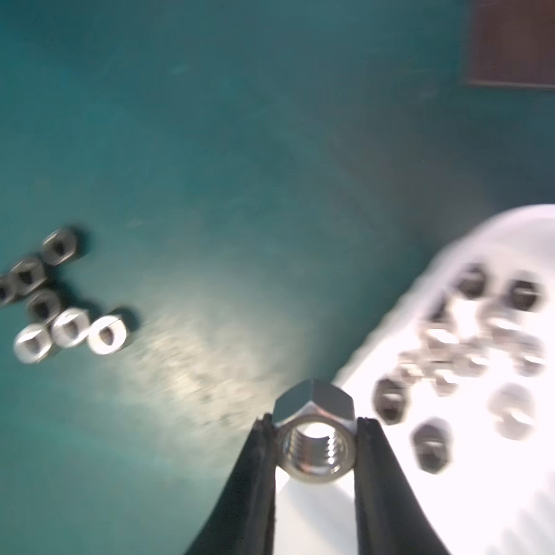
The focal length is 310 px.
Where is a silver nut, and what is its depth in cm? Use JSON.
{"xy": [314, 414], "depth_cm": 8.3}
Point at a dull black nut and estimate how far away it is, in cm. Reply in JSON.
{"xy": [472, 284], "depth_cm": 20.5}
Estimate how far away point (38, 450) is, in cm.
23.2
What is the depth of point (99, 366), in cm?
22.8
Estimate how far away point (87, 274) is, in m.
0.23
